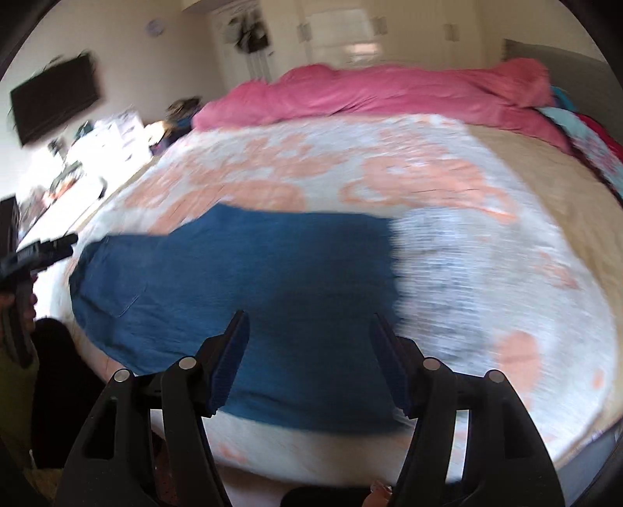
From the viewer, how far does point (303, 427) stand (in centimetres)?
12.5

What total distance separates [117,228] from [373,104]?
81.5 centimetres

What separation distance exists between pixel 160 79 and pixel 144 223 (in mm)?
2457

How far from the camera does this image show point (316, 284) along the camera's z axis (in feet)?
0.644

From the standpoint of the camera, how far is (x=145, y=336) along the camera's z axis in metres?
0.186

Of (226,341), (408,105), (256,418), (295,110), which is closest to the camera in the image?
(226,341)

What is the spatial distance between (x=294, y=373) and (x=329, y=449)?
5.9cm

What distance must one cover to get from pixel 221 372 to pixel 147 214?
466 mm

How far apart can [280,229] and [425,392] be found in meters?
0.218

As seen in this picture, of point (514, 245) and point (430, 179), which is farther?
point (430, 179)

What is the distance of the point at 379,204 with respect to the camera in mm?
281

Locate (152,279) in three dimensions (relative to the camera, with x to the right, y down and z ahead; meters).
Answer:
(-0.189, 0.027, 0.241)

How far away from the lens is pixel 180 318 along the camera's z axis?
0.194 meters

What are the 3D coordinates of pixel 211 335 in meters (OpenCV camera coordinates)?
(-0.082, 0.066, 0.181)

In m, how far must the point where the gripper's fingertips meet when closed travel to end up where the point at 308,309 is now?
0.052

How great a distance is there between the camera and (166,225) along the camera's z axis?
35.4cm

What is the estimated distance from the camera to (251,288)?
20.8cm

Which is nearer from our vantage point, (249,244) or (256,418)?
(256,418)

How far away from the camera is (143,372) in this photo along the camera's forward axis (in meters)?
0.160

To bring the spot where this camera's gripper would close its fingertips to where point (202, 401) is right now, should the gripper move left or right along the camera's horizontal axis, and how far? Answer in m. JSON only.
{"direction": "left", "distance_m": 0.034}

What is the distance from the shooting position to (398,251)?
0.648 feet

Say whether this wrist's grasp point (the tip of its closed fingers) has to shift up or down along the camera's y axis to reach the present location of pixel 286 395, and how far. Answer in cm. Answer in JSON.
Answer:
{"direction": "down", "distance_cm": 5.6}

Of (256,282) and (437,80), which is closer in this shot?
(256,282)

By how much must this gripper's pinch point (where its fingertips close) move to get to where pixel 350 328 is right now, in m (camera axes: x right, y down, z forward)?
(0.028, 0.014, 0.032)

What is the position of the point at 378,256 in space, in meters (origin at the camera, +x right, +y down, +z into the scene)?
(0.059, 0.000, 0.199)

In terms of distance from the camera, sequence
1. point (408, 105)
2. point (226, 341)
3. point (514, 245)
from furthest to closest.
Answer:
point (408, 105), point (514, 245), point (226, 341)

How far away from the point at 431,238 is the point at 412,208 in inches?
2.95
